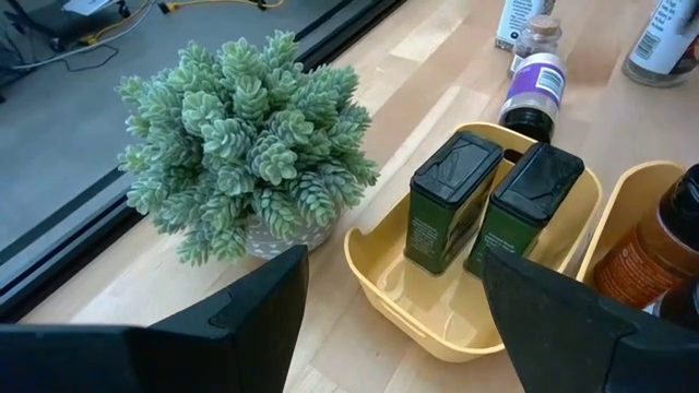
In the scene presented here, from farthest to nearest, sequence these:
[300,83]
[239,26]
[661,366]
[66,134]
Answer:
[239,26] > [66,134] > [300,83] > [661,366]

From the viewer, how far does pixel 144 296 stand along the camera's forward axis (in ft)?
0.86

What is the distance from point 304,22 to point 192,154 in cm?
241.5

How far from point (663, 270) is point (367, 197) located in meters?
0.19

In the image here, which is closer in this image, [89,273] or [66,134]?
[89,273]

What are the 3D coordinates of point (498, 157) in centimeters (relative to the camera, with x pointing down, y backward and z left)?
(-2.4, -20.2, -8.4)

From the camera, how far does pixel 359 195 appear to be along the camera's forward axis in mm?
202

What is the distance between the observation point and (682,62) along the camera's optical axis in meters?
0.34

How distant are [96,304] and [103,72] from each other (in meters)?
2.41

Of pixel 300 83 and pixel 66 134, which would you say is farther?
pixel 66 134

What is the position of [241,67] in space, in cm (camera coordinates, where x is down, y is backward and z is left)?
(-6.4, -16.9, 5.3)

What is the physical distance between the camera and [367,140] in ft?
1.13

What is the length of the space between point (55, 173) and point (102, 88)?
65.0 centimetres

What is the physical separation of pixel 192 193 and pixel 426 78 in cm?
30.3

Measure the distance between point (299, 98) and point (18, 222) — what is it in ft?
6.05

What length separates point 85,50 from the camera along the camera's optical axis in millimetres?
2294

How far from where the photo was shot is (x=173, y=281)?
0.27 meters

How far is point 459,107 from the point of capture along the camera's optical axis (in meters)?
0.36

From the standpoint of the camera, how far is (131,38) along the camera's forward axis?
2.34 meters

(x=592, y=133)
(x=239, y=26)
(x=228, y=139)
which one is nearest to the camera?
(x=228, y=139)

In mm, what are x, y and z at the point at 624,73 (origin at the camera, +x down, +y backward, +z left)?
(-138, -381, -296)

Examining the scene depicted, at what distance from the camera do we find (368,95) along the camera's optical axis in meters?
0.39

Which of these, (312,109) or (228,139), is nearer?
(228,139)
